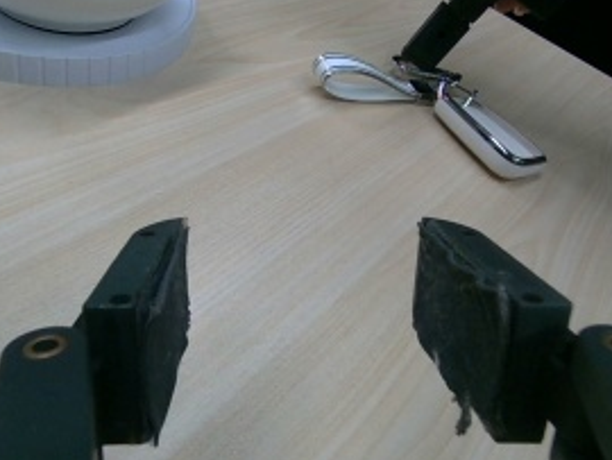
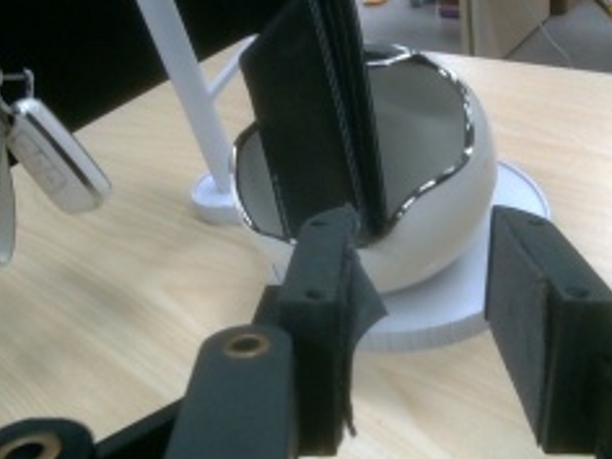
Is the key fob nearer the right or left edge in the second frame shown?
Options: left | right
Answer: left
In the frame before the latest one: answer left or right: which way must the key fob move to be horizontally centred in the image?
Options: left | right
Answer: left
